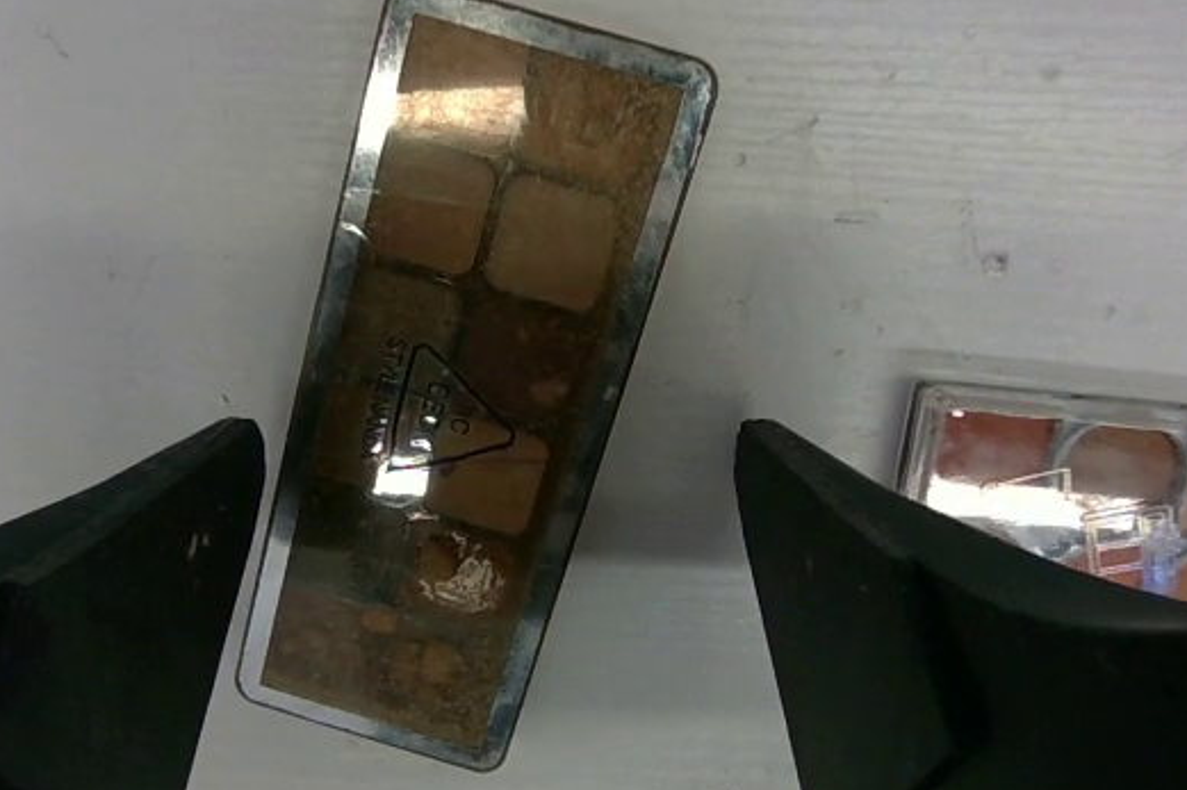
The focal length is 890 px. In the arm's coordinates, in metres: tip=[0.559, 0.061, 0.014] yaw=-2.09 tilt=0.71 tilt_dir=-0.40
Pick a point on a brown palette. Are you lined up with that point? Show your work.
Brown palette: at (490, 276)
Spot straight below the gripper: (494, 437)
Error right in the image ≈ 0.000 m
Error up in the image ≈ 0.028 m
Image right, in the arm's axes = (cos(yaw), sin(yaw)) = (cos(-2.09), sin(-2.09)) = (-0.496, -0.868)
Image up, in the arm's axes = (-sin(yaw), cos(yaw)) = (0.868, -0.496)
Move = error right * image right + error up * image up = 0.000 * (-0.496, -0.868) + 0.028 * (0.868, -0.496) = (0.024, -0.014) m
Target = tip + move = (0.559, 0.061) + (0.024, -0.014) = (0.583, 0.047) m
Distance to move = sqrt(0.024^2 + (-0.014)^2) = 0.028 m
Lined up (within 0.02 m)? 0.028 >= 0.02, so no
